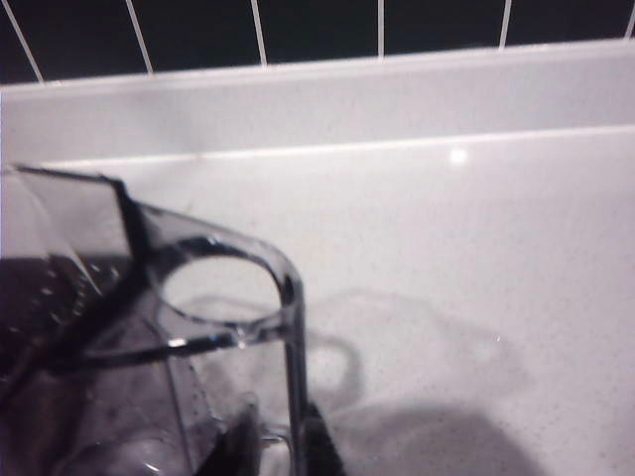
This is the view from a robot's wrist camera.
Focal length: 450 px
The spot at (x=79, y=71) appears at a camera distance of 30 cm.
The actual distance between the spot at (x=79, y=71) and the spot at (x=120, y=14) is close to 5 cm.
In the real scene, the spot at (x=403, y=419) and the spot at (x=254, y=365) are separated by 6 cm, point to point.
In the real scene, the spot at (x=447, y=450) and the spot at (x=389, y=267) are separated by 9 cm, point to point.
